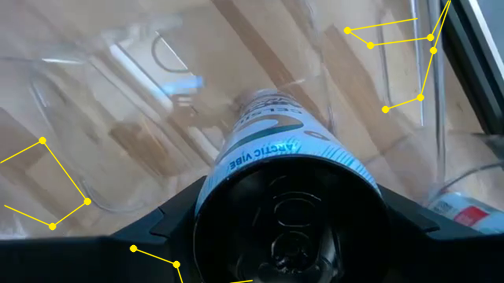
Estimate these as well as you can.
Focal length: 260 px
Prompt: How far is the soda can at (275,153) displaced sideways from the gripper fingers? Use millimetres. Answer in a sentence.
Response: Seen from the wrist camera, the soda can at (275,153) is offset from the fingertips by 6 millimeters left.

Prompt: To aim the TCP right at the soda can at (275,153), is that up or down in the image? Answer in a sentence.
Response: Per the wrist feed, pointing the jaws at the soda can at (275,153) needs a move up.

